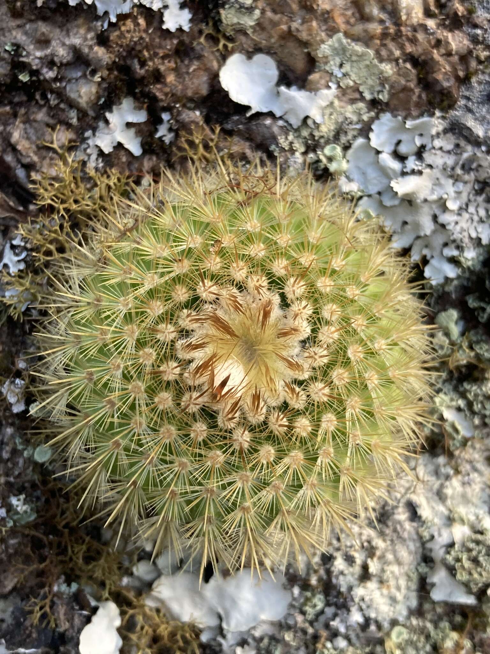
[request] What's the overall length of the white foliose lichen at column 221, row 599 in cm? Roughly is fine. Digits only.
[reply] 3
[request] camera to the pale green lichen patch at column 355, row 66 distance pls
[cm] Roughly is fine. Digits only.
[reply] 17
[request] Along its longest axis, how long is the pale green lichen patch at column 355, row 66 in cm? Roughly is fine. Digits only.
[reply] 2
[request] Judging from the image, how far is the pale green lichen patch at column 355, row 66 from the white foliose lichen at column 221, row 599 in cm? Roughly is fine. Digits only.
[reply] 12
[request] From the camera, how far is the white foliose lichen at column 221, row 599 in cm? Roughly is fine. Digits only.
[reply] 18
